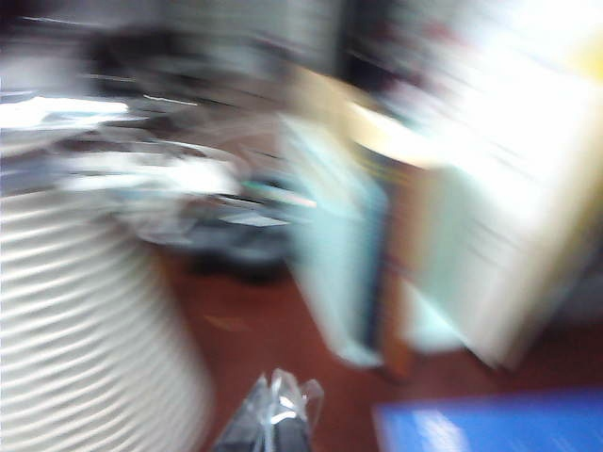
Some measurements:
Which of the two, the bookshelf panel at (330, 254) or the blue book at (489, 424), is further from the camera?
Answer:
The bookshelf panel
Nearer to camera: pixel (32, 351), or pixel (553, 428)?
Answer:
Pixel (32, 351)
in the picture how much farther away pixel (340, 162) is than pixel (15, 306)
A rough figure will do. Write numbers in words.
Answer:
Fourteen centimetres
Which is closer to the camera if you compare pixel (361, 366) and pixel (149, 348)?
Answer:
Pixel (149, 348)
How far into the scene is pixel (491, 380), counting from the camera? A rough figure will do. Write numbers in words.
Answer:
Thirty-eight centimetres
